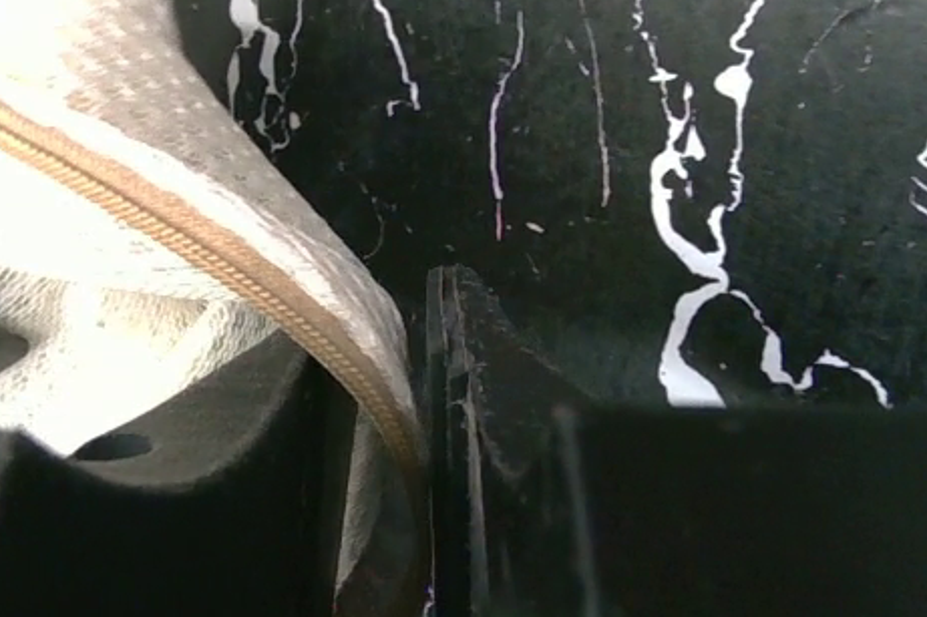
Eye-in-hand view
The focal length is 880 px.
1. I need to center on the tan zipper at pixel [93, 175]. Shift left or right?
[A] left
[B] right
[A] left
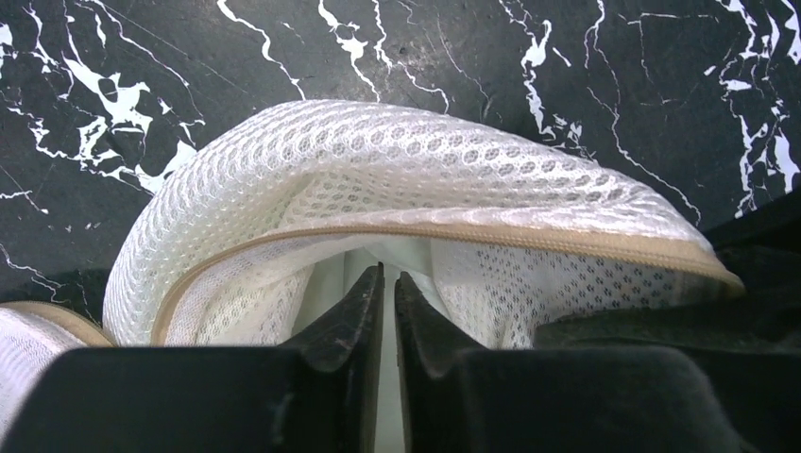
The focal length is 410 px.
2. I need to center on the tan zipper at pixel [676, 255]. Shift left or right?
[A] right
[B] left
[A] right
